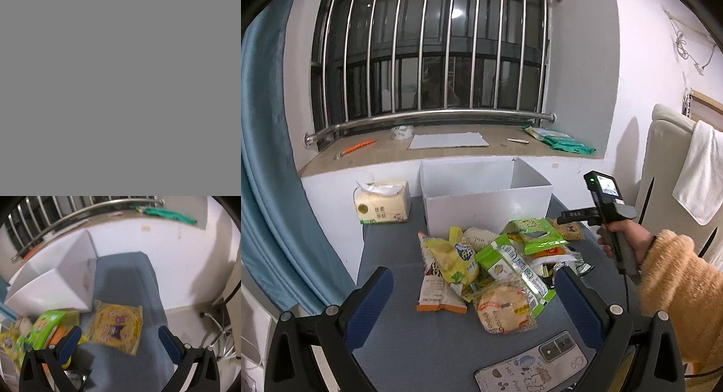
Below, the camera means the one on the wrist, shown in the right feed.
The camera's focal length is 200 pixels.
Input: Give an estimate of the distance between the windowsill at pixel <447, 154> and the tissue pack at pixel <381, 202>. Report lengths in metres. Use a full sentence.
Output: The windowsill at pixel <447, 154> and the tissue pack at pixel <381, 202> sit about 0.242 metres from each other.
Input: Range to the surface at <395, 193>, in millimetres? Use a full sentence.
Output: The estimated depth of the surface at <395, 193> from the camera is 425 millimetres.
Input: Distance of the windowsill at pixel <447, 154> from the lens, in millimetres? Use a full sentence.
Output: The depth of the windowsill at pixel <447, 154> is 567 millimetres.
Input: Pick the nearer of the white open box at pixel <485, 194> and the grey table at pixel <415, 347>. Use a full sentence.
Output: Of the white open box at pixel <485, 194> and the grey table at pixel <415, 347>, the shallower in depth is the grey table.
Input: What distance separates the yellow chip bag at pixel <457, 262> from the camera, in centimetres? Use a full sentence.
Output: Looking through the camera, the yellow chip bag at pixel <457, 262> is about 26.6 centimetres away.
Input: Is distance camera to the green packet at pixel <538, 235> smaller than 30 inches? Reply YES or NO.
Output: YES
